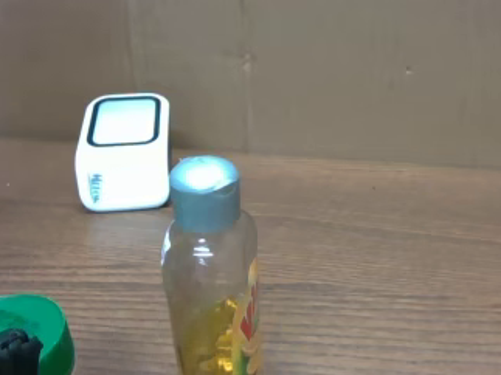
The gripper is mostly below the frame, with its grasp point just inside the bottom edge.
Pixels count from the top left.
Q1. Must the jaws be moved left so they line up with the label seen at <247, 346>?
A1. yes

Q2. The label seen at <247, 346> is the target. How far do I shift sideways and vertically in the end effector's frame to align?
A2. left: 0.028 m, then down: 0.109 m

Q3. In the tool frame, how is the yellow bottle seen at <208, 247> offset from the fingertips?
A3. left: 0.043 m, then down: 0.052 m, then forward: 0.119 m

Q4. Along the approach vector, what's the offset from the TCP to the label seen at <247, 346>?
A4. 0.118 m

